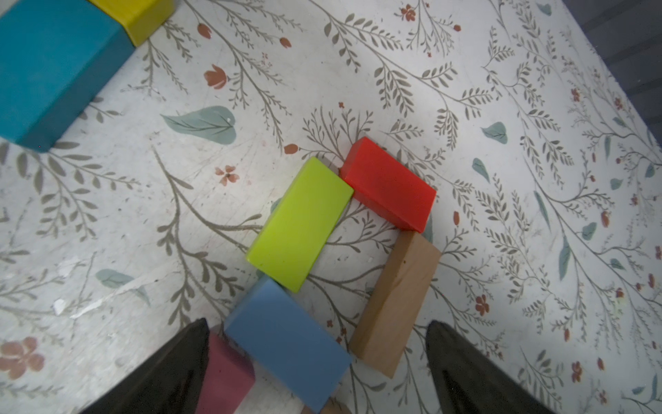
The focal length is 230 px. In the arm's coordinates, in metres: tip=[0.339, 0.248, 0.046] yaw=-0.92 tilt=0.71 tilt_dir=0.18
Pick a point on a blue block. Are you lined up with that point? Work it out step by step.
Blue block: at (272, 328)
Going straight down, the gripper lands at: (307, 319)
Gap right in the picture: about -0.017 m
Gap up in the picture: about -0.002 m
Picture right, in the arm's axes = (cos(yaw), sin(yaw)) = (cos(-0.92), sin(-0.92)) = (0.606, -0.796)
Picture up, in the arm's axes = (-sin(yaw), cos(yaw)) = (0.796, 0.606)
Move = gap right * picture right + gap up * picture up = -0.017 * (0.606, -0.796) + (-0.002) * (0.796, 0.606) = (-0.012, 0.012) m
Goal = tip + move = (0.339, 0.248) + (-0.012, 0.012) = (0.327, 0.260) m
Distance to move = sqrt((-0.012)^2 + 0.012^2) = 0.017 m
Lined up (within 0.02 m)? 0.017 < 0.02, so yes
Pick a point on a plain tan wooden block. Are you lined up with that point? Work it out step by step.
Plain tan wooden block: at (382, 332)
Going straight down, the gripper lands at: (307, 319)
Gap right in the picture: about 0.044 m
Gap up in the picture: about -0.011 m
Picture right, in the arm's axes = (cos(yaw), sin(yaw)) = (cos(-0.92), sin(-0.92)) = (0.606, -0.796)
Picture up, in the arm's axes = (-sin(yaw), cos(yaw)) = (0.796, 0.606)
Move = gap right * picture right + gap up * picture up = 0.044 * (0.606, -0.796) + (-0.011) * (0.796, 0.606) = (0.018, -0.042) m
Goal = tip + move = (0.339, 0.248) + (0.018, -0.042) = (0.357, 0.206) m
Distance to move = sqrt(0.018^2 + (-0.042)^2) = 0.046 m
Lined up (within 0.02 m)? 0.046 >= 0.02, so no
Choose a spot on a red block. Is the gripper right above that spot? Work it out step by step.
Red block: at (389, 188)
Going straight down, the gripper lands at: (307, 319)
Gap right in the picture: about 0.049 m
Gap up in the picture: about 0.064 m
Picture right, in the arm's axes = (cos(yaw), sin(yaw)) = (cos(-0.92), sin(-0.92)) = (0.606, -0.796)
Picture up, in the arm's axes = (-sin(yaw), cos(yaw)) = (0.796, 0.606)
Move = gap right * picture right + gap up * picture up = 0.049 * (0.606, -0.796) + 0.064 * (0.796, 0.606) = (0.081, 0.000) m
Goal = tip + move = (0.339, 0.248) + (0.081, 0.000) = (0.420, 0.248) m
Distance to move = sqrt(0.081^2 + 0.000^2) = 0.081 m
Lined up (within 0.02 m)? 0.081 >= 0.02, so no
